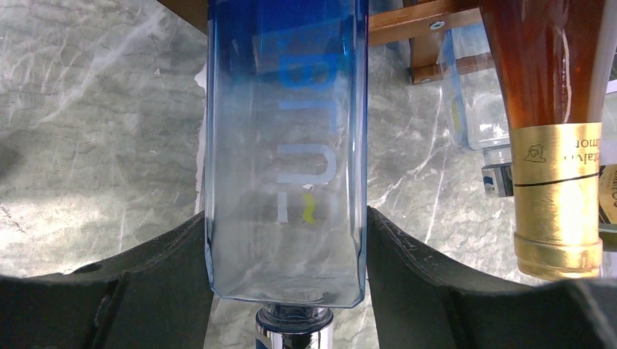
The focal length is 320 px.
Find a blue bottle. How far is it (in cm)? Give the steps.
Pixel: (283, 138)
Edges: (204, 174), (366, 174)
Apparent size = 366 - 204 = 162 px
Physical size ≈ 6.2 cm
Depth = focal length · physical size / apparent size = 320 · 6.2 / 162 = 12.2 cm
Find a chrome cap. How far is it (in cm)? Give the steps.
Pixel: (293, 331)
Edges: (256, 326), (332, 326)
Apparent size = 332 - 256 = 76 px
Physical size ≈ 3.0 cm
Depth = focal length · physical size / apparent size = 320 · 3.0 / 76 = 12.6 cm
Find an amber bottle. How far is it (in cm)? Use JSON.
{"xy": [546, 66], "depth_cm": 12.0}
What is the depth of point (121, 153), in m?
0.160
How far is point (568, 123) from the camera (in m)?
0.117
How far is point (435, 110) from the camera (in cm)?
29.1
